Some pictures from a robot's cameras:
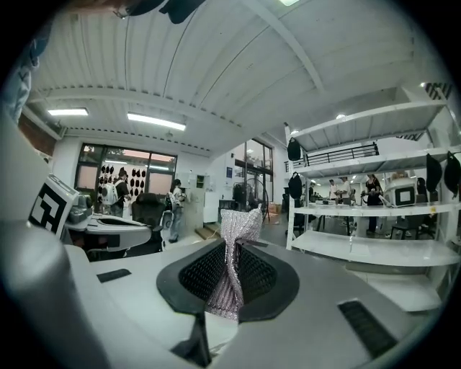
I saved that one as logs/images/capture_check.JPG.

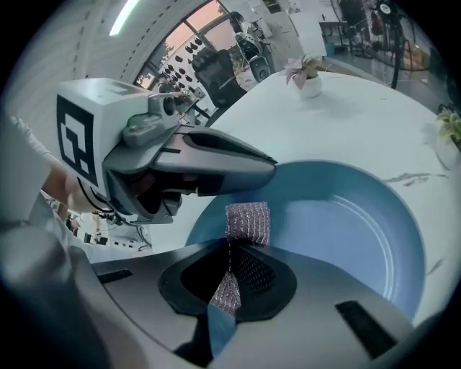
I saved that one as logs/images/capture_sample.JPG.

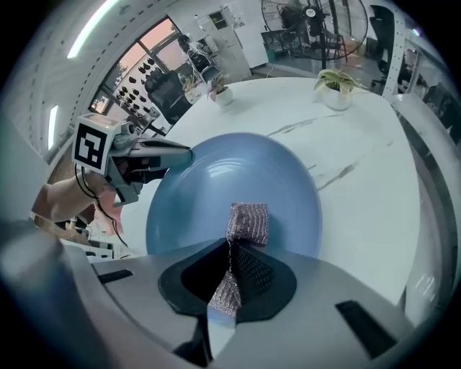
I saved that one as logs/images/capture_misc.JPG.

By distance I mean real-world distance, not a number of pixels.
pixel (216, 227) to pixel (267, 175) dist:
0.10 m.
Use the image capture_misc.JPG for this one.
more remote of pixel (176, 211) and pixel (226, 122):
Pixel (226, 122).
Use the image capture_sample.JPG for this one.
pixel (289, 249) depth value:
0.10 m.
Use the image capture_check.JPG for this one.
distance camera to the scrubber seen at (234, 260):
0.10 m.
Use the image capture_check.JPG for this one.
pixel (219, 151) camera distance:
3.55 m.
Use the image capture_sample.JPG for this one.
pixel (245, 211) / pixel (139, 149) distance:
0.11 m.
